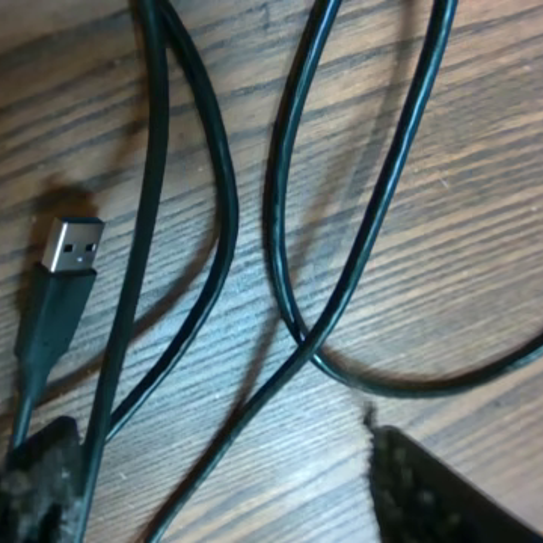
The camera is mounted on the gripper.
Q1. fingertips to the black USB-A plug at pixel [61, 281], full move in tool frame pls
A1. Left by 3.9 cm, then up by 2.1 cm, then forward by 3.0 cm

